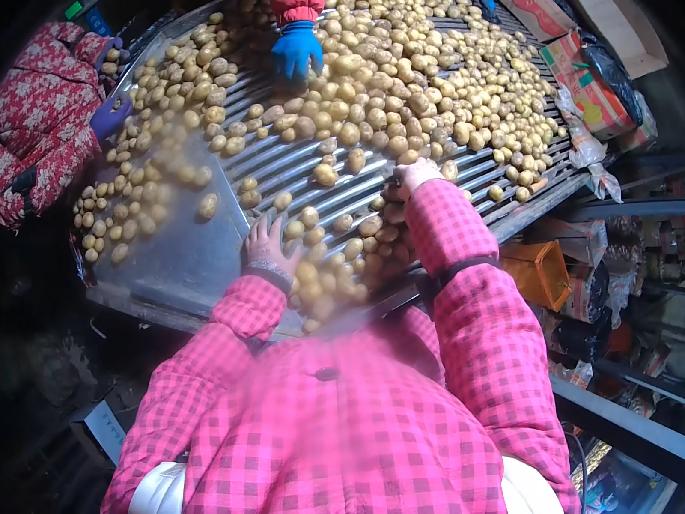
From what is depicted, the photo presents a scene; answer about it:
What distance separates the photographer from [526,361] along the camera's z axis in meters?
0.192

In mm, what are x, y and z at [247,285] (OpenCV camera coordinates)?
(-149, 42, 392)

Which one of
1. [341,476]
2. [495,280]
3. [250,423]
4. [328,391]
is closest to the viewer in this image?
[341,476]

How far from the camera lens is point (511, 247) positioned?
4.567 feet

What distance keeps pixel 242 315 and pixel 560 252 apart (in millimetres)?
1262

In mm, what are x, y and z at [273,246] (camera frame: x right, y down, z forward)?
(-117, -18, 437)

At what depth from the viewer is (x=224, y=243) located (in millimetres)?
493

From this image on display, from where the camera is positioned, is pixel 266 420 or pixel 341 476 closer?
pixel 341 476

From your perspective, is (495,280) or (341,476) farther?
(495,280)

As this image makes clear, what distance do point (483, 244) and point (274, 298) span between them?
12.33 inches

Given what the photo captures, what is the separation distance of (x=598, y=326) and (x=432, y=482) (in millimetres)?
1875

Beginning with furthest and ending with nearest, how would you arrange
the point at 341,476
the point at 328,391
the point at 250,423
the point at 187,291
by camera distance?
the point at 187,291
the point at 328,391
the point at 250,423
the point at 341,476

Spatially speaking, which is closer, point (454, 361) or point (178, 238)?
point (454, 361)

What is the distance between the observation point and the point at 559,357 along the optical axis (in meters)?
1.325

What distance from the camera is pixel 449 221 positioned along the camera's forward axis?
33.0 centimetres

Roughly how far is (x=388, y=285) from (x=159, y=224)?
52.7 centimetres

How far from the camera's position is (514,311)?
236mm

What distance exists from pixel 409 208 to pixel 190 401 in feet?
1.298

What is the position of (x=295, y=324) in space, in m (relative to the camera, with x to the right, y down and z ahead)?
(-0.096, 0.135, 0.516)

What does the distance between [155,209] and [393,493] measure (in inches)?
25.21

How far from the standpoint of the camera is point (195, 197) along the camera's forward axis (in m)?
0.488

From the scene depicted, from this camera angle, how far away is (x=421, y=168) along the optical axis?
0.435 meters

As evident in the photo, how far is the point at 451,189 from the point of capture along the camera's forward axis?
1.177 ft
